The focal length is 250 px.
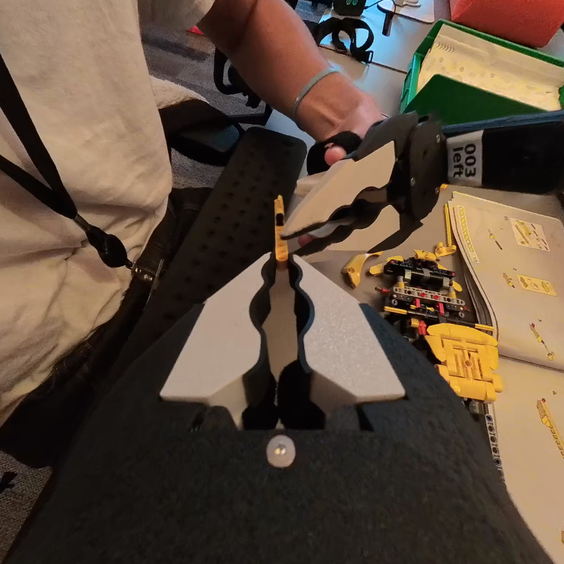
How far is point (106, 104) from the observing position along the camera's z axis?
0.209m

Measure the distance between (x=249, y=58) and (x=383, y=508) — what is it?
422 mm

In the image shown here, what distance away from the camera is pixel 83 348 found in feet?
0.883

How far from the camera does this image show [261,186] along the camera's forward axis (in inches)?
12.91

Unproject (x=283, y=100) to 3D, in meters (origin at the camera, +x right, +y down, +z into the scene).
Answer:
(0.002, -0.225, 0.303)

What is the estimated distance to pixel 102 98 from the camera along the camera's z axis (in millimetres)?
203

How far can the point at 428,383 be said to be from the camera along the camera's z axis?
0.066 m

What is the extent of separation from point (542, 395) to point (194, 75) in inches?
85.35

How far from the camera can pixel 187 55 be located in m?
1.690

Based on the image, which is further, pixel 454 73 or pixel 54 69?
pixel 454 73

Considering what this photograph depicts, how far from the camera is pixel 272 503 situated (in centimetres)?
4.3

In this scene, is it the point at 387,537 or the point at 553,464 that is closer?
the point at 387,537

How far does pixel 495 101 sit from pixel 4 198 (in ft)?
1.915

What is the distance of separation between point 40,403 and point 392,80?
80.4cm

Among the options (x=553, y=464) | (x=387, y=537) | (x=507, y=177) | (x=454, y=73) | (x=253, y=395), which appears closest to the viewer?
(x=387, y=537)

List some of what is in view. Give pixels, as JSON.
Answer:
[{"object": "yellow beam", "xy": [279, 230]}]

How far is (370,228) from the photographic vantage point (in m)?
0.174

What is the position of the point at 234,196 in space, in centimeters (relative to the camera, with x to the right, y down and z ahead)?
(-6.1, -11.1, 31.5)
